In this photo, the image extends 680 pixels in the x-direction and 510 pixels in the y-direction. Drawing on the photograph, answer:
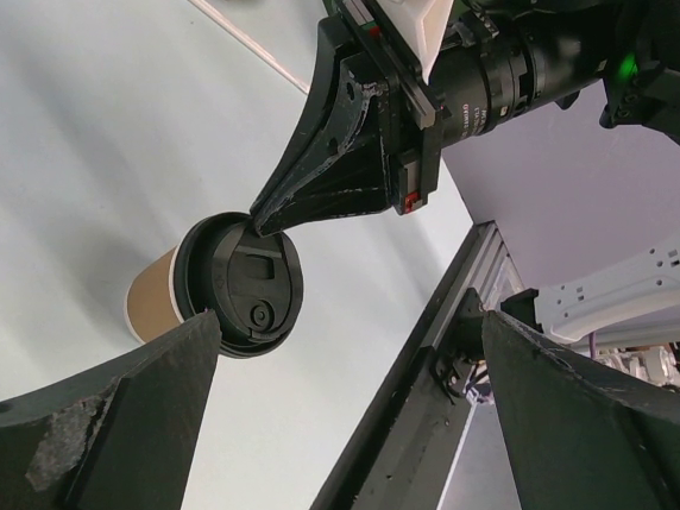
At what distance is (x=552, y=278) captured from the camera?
0.898 m

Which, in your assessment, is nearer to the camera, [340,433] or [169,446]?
[169,446]

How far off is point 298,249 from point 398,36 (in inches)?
11.56

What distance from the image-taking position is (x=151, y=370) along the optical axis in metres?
0.101

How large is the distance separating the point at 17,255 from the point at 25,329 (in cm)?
4.6

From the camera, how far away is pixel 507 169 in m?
0.821

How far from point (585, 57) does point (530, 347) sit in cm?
18.5

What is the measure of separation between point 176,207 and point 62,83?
0.374ft

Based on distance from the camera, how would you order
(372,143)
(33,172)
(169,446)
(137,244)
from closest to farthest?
(169,446), (372,143), (33,172), (137,244)

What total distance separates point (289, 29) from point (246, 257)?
385mm

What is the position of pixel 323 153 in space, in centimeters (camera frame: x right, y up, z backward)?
(-0.8, 5.1, -23.9)

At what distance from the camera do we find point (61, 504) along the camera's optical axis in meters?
0.070

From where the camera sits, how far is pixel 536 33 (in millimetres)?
221

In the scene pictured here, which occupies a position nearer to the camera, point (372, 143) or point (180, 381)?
point (180, 381)

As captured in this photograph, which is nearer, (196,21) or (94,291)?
(94,291)

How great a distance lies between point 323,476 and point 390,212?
13.39 inches

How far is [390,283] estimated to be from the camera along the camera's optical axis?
1.904ft

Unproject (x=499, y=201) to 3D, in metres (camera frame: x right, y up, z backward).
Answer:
(0.300, 0.100, -0.862)

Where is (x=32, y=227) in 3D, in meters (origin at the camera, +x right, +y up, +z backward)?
(-0.194, 0.017, -0.297)

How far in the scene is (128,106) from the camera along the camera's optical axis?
37.1 centimetres

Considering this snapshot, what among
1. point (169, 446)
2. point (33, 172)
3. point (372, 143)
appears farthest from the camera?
point (33, 172)

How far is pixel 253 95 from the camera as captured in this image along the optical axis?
0.481 meters

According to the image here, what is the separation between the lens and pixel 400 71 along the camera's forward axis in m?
0.202
